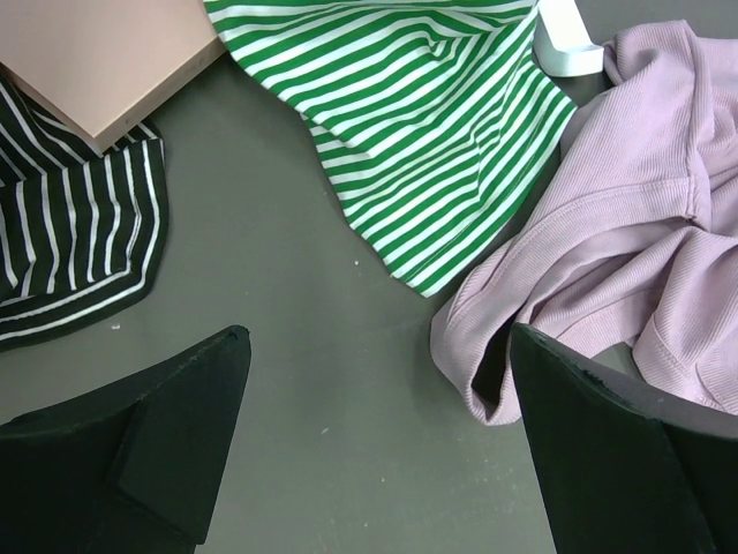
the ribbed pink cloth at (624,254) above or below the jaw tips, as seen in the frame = above
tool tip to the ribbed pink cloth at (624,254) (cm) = 19.4
